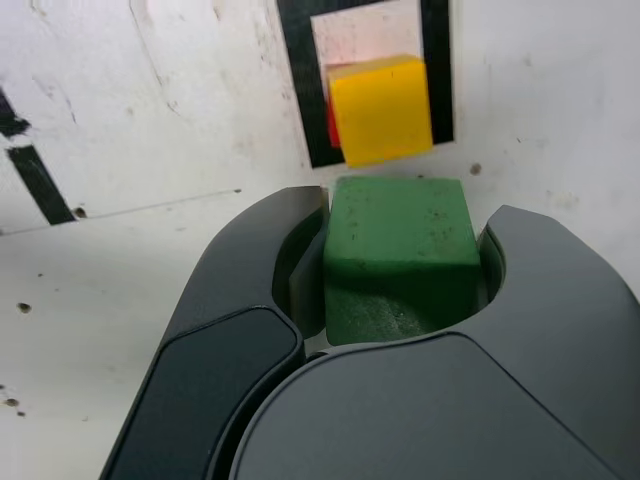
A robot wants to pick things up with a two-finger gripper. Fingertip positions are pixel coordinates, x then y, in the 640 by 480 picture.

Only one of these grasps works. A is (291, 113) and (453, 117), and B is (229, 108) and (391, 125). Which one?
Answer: A

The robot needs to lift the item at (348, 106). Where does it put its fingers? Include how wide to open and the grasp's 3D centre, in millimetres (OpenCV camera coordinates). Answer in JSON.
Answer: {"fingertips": [[312, 125], [433, 92]], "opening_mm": 65, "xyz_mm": [29, -69, 204]}

